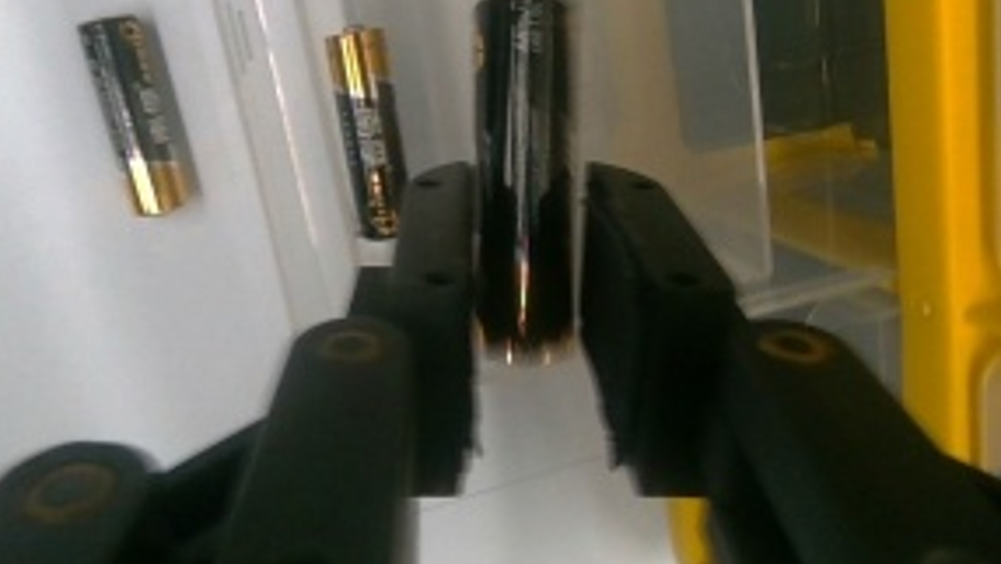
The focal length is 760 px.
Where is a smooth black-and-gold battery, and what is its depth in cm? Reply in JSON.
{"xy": [117, 36], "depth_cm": 18.2}
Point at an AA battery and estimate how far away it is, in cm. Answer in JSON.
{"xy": [523, 306], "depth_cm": 9.9}
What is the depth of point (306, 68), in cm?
20.5
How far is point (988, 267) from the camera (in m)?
0.114
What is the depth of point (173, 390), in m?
0.216
